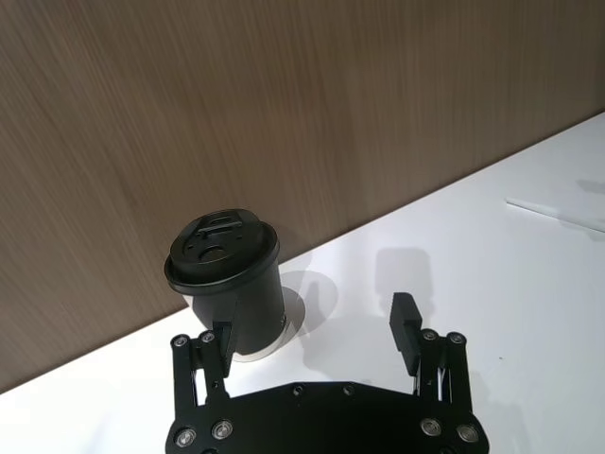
### Estimate the real-world distance between the surface at (88, 270) and the straw at (556, 214).
1. 473 millimetres 2. 901 millimetres
1.

### Please determine whether the surface at (88, 270) is closer to the camera than the straw at (556, 214).
1. Yes 2. No
1.

### How far away from the viewer does the surface at (223, 289) sit?
1. 253 millimetres 2. 154 millimetres 3. 94 millimetres
1.

### How far off is the surface at (464, 199) from whoever took this picture?
1. 716 millimetres 2. 298 millimetres 3. 462 millimetres
3.

### What is the distance between the surface at (464, 199) and the surface at (199, 167), measured point to point?
1. 592 millimetres 2. 320 millimetres
2.

### Is the surface at (563, 110) more in the foreground than the surface at (327, 78)?
1. No 2. Yes
1.

### The surface at (311, 178) is how far from the camera?
1. 214 millimetres 2. 760 millimetres 3. 404 millimetres 4. 1432 millimetres
3.

